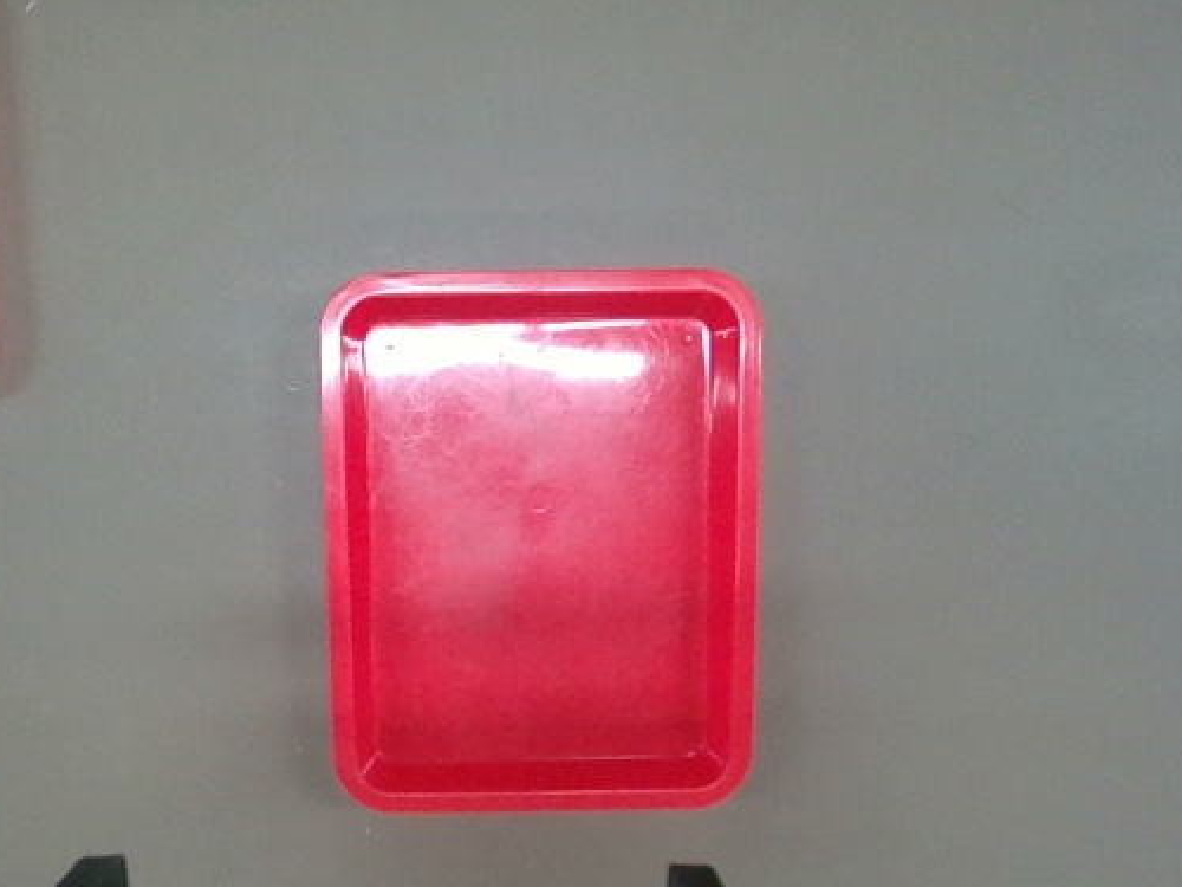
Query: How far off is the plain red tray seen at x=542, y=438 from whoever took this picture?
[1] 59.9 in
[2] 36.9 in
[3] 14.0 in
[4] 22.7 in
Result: [4]
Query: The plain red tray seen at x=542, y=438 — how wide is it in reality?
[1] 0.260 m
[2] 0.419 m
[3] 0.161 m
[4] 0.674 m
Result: [1]
